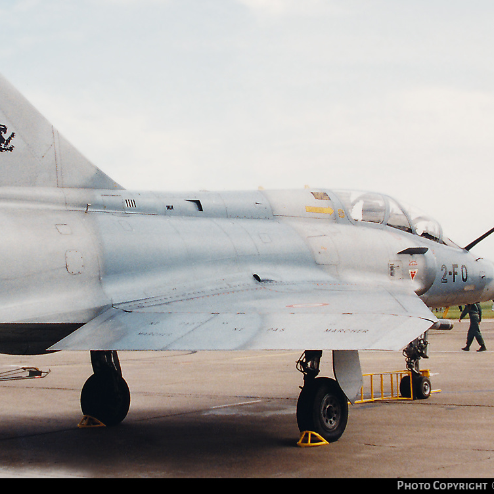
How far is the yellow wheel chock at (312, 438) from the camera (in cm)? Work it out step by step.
Opposite edges: (297, 443), (328, 443)
True size ≈ 33.9 cm
Apparent size = 328 - 297 = 31 px
Focal length ≈ 750 px
Distance = focal length * true size / apparent size = 750 * 33.9 / 31 = 820.2 cm
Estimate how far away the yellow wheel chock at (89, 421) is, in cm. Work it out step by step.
Opposite edges: (77, 426), (105, 425)
True size ≈ 37.2 cm
Apparent size = sqrt((105 - 77)^2 + (426 - 425)^2) = 28 px
Distance = focal length * true size / apparent size = 750 * 37.2 / 28 = 996.4 cm
